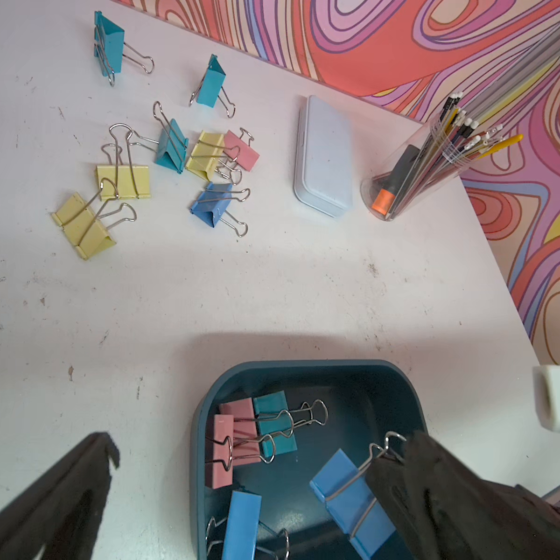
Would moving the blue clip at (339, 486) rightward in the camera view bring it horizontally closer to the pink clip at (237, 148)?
No

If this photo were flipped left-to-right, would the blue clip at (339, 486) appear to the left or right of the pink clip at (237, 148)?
Left

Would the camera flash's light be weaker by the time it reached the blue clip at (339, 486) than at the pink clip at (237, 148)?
No

